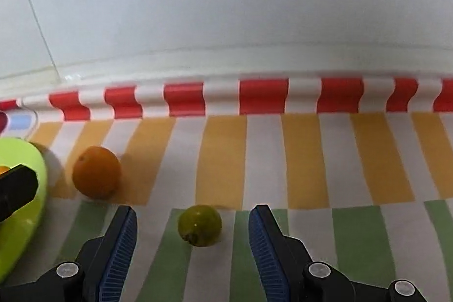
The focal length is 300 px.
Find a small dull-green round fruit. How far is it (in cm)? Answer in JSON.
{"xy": [199, 223], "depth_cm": 18.1}
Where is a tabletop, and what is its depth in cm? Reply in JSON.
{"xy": [359, 166], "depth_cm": 21.5}
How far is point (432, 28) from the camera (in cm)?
21.3
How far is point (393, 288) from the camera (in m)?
0.062
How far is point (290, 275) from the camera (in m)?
0.075
